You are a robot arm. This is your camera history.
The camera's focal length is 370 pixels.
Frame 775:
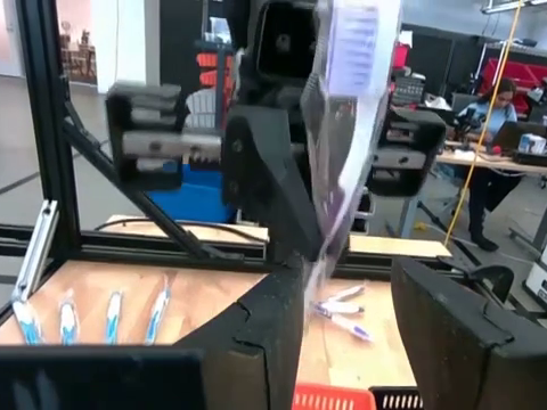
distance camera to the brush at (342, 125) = 117 millimetres
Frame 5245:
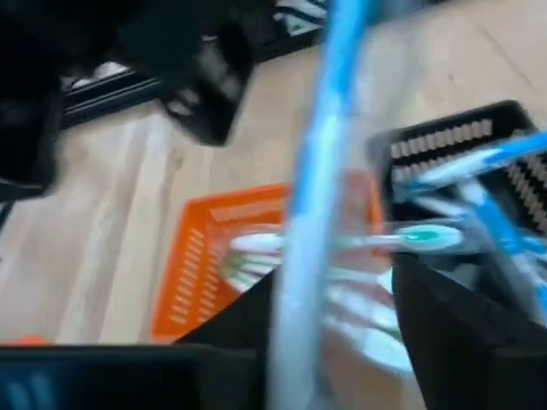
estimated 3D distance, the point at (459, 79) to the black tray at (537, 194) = 172 millimetres
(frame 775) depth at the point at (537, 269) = 2136 millimetres
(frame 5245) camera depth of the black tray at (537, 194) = 228 millimetres
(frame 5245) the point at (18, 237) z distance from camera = 450 millimetres
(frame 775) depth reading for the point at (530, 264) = 2502 millimetres
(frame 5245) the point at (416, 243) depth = 185 millimetres
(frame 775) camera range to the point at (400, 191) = 233 millimetres
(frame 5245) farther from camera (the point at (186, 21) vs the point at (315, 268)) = the point at (186, 21)
